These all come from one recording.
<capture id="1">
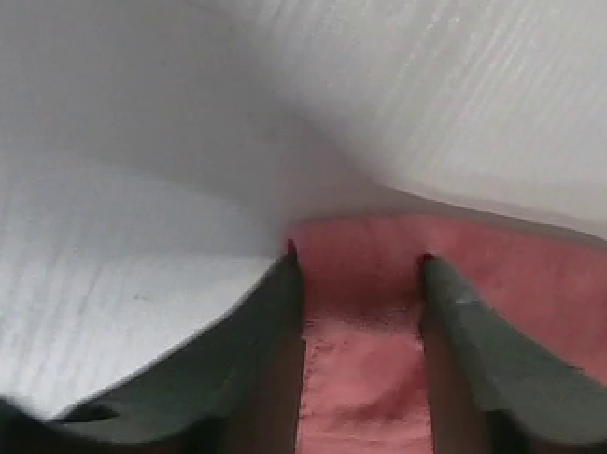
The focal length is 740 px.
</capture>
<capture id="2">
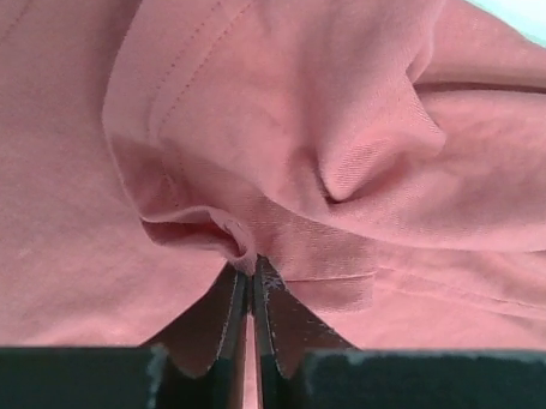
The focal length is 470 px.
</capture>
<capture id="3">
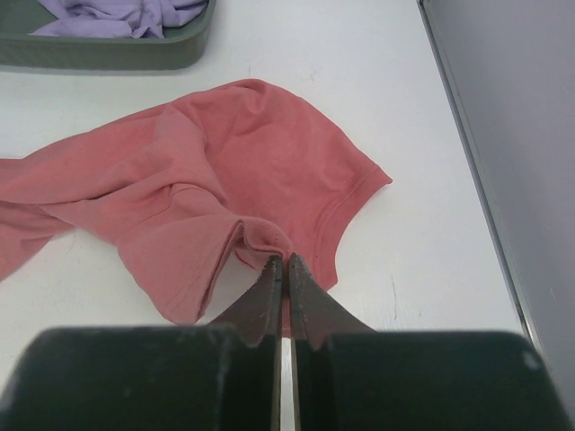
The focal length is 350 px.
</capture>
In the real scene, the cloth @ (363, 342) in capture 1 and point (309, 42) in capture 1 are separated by 6.9 cm, point to point.
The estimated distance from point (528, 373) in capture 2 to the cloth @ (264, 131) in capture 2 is 12.6 cm.
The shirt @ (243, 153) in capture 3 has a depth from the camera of 41.3 cm.
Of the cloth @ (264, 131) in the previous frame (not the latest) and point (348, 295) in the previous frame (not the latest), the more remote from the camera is point (348, 295) in the previous frame (not the latest).
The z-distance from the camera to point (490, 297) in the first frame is 17.5 cm.
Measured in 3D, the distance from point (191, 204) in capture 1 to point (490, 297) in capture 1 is 7.7 cm.
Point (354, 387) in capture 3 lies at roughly 3.0 cm from the camera.
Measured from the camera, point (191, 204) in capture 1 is 14.1 cm away.
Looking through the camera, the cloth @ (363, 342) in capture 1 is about 16.3 cm away.
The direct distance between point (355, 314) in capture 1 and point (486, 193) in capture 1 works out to 4.2 cm.
